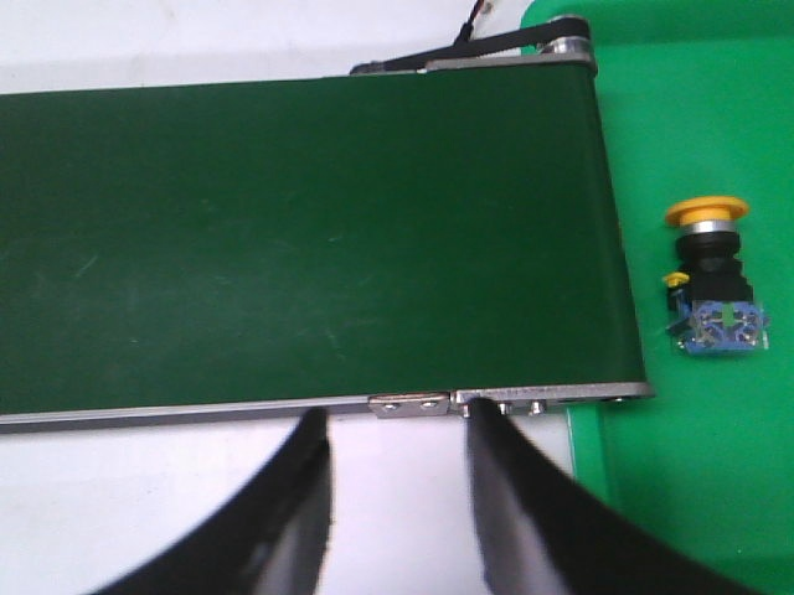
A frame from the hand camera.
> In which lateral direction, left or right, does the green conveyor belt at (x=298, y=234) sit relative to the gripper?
Left.
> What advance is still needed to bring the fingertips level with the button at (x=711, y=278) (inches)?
7.0 in.
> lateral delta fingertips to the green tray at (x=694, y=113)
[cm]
16.7 cm to the right.
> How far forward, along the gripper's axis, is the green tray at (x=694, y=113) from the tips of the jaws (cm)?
26.8 cm.
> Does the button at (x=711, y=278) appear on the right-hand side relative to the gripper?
Yes.
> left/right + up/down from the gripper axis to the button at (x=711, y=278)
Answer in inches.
5.8 in to the right, 1.2 in down.
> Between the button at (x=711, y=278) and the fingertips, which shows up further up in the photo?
The button at (x=711, y=278).
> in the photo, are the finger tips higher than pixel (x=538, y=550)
Yes.
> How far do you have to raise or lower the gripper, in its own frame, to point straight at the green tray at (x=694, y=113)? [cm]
3.8 cm up.
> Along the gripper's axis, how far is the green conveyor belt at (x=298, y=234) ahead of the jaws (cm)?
15.4 cm.
